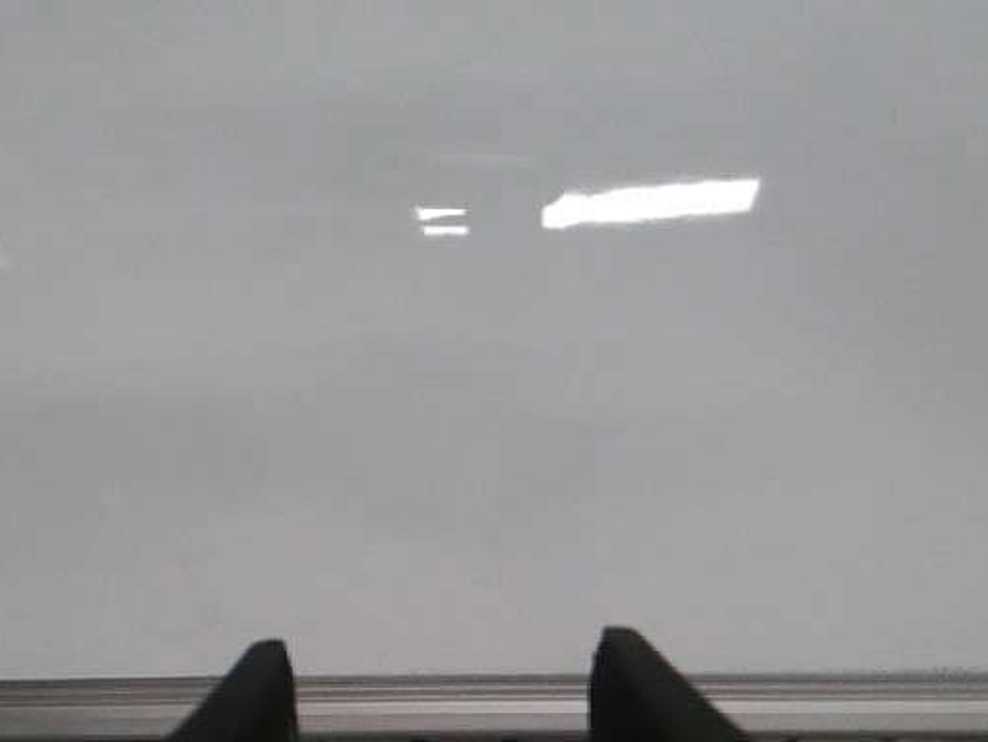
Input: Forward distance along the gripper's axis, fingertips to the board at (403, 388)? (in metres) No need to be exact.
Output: 0.15
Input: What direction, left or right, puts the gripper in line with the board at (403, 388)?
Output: left
